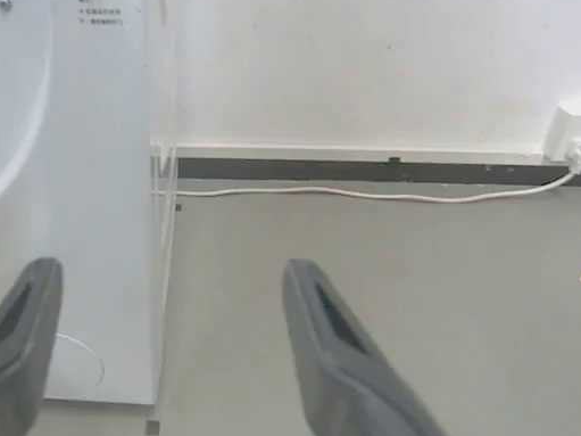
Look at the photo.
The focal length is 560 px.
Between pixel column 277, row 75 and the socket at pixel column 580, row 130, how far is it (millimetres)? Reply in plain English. The segment joining the socket at pixel column 580, row 130 and pixel column 277, row 75 has a length of 519 mm.
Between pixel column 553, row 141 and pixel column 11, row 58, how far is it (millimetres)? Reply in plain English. The segment joining pixel column 11, row 58 and pixel column 553, row 141 has a length of 966 mm.
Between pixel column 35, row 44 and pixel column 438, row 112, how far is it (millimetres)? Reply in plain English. The segment joining pixel column 438, row 112 and pixel column 35, row 44 has a length of 783 mm.
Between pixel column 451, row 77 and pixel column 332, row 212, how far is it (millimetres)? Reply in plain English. The segment joining pixel column 332, row 212 and pixel column 451, row 77 has a length of 288 mm.
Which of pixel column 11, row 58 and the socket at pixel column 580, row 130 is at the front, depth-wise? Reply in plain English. Comparing how far pixel column 11, row 58 and the socket at pixel column 580, row 130 are from the camera, the nearer is pixel column 11, row 58.
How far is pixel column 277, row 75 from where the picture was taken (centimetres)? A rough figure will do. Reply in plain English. Pixel column 277, row 75 appears at a camera distance of 96 cm.
